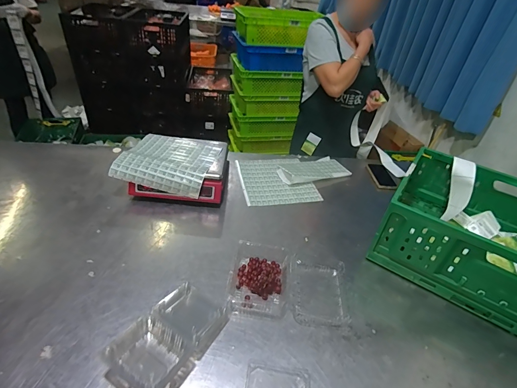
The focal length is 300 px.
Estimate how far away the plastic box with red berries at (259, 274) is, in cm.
79.3
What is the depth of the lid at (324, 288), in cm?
78.1
